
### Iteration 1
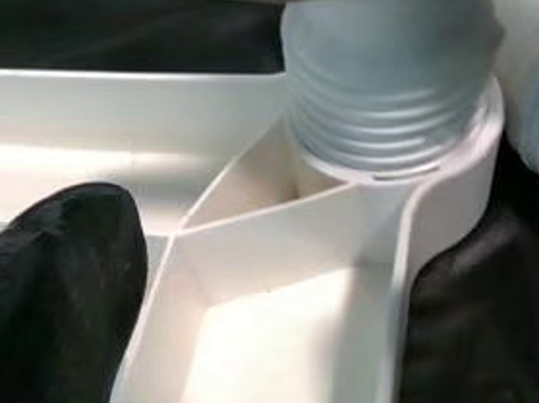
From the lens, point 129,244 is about 9.9 centimeters away.

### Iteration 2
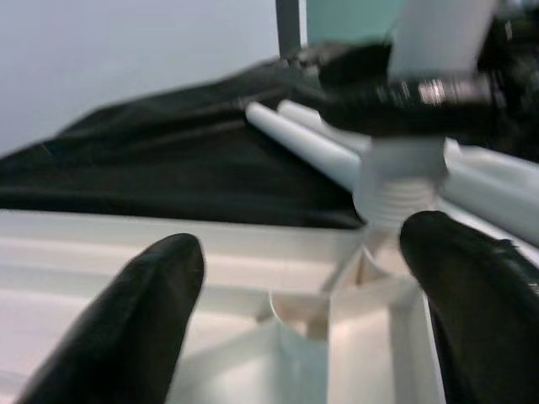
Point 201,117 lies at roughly 38.3 centimeters from the camera.
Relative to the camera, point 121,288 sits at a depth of 6.7 centimeters.
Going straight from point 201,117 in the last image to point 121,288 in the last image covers 33.9 centimeters.
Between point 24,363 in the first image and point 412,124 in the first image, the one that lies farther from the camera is point 412,124 in the first image.
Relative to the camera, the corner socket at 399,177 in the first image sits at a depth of 17.1 centimeters.
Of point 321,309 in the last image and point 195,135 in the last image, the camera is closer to point 321,309 in the last image.
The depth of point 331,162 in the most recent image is 27.2 centimeters.
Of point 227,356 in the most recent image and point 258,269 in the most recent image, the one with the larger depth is point 258,269 in the most recent image.
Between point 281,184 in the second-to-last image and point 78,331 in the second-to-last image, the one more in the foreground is point 78,331 in the second-to-last image.
